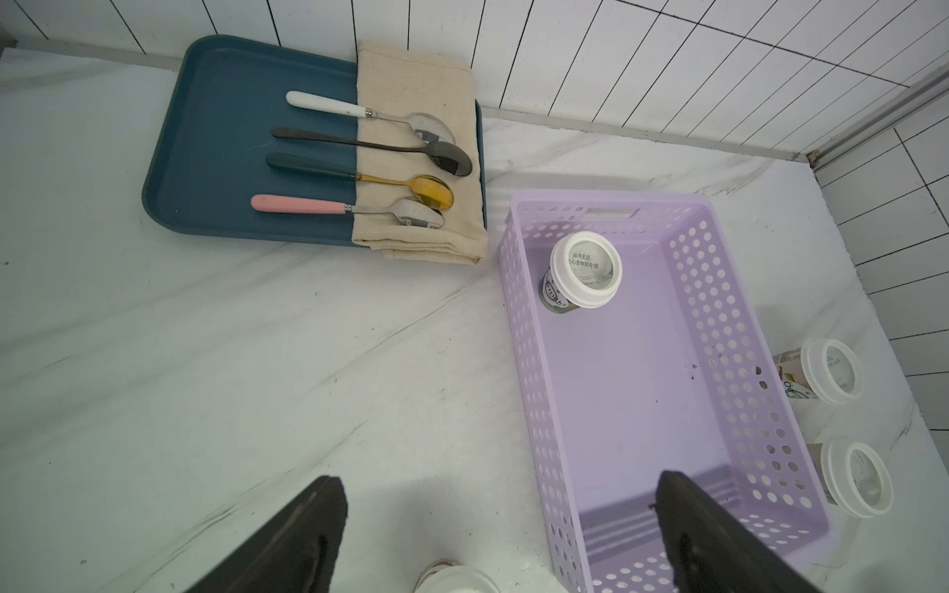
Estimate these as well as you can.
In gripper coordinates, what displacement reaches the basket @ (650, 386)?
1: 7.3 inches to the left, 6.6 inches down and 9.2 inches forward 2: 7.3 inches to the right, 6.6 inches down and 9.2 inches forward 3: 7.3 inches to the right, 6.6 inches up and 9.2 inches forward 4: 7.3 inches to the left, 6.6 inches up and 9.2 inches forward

2

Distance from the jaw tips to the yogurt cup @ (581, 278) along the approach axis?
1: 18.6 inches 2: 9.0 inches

2

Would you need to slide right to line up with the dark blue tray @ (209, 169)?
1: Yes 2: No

2

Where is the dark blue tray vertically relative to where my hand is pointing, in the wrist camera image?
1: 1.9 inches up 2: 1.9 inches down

1

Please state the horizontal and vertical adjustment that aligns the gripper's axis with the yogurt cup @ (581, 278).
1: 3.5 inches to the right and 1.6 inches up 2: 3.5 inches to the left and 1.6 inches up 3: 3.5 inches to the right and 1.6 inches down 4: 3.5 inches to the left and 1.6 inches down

3

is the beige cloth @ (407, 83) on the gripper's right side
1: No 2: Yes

1

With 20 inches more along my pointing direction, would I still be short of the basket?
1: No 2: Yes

1

